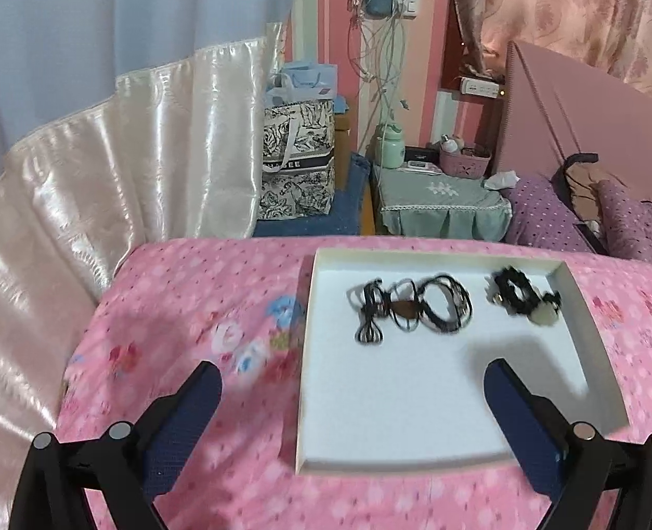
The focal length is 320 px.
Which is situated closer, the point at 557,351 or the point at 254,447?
the point at 254,447

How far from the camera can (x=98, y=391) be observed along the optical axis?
0.268 metres

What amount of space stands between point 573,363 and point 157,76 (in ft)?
2.164

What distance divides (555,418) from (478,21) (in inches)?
47.20

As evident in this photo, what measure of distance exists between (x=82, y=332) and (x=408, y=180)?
1.073 metres

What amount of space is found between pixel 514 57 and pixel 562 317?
999 millimetres

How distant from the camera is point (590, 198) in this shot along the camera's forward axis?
0.885m

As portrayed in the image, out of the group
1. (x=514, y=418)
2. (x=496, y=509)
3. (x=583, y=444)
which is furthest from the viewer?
(x=496, y=509)

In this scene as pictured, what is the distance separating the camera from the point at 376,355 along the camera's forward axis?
0.308 meters

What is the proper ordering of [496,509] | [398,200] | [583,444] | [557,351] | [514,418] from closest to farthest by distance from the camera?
[583,444] → [514,418] → [496,509] → [557,351] → [398,200]

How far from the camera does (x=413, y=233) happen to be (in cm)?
104.9

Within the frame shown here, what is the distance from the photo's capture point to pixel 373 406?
0.890 feet

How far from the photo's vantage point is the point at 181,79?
39.7 centimetres

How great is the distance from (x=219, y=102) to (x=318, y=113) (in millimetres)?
295

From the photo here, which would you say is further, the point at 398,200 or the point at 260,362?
the point at 398,200

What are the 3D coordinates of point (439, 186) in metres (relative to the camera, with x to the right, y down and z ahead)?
(0.402, -0.285, 1.084)

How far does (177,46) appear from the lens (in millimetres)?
360

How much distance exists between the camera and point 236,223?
0.687m

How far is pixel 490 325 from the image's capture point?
324 millimetres

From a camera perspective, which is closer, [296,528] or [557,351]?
[296,528]

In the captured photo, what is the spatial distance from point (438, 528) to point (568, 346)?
0.846 ft

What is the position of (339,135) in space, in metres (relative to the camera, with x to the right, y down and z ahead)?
(0.037, -0.396, 0.929)

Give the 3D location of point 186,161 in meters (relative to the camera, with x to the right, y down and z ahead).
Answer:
(-0.255, -0.187, 0.523)
